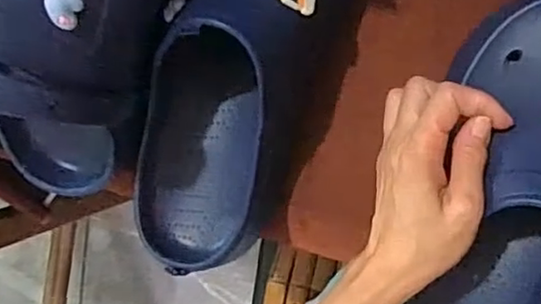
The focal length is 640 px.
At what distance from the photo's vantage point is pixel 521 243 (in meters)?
0.411

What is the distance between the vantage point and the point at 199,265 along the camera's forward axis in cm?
45.5

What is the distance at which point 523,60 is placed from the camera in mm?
380

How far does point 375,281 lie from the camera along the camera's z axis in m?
0.363

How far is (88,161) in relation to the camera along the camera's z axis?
0.493 meters

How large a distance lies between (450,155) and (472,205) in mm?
34

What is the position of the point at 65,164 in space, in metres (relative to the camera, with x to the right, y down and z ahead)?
(-0.146, 0.009, 0.499)

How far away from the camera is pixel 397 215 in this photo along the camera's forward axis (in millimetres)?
356

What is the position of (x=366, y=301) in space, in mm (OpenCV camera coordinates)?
(55, 86, 363)

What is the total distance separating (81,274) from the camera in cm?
112.5

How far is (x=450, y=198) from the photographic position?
0.350 metres

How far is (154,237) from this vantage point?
1.553 feet

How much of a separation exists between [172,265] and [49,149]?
0.126 m

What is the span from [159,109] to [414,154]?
0.619 feet

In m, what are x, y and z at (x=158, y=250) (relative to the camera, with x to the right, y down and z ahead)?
(-0.076, 0.069, 0.470)

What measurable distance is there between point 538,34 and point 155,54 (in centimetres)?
23.9

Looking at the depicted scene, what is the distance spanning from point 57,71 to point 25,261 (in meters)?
1.110
